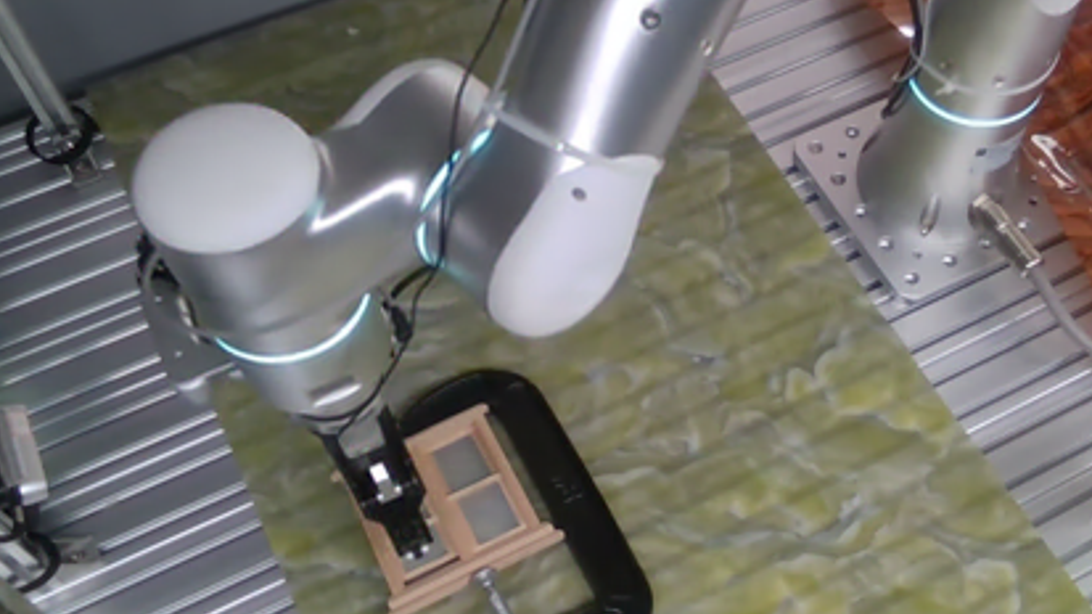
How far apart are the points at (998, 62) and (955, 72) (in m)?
0.040
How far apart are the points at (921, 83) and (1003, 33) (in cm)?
11.1
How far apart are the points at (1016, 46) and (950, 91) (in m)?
0.078
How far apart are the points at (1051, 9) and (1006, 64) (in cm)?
6.3
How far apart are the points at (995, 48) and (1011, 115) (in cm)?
9.0
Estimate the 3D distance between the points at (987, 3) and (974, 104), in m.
0.107
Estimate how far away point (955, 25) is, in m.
1.010
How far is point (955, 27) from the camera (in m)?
1.012
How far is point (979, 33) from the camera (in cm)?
99.9
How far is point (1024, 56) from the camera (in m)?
1.012
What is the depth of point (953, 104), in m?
1.074
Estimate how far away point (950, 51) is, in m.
1.031
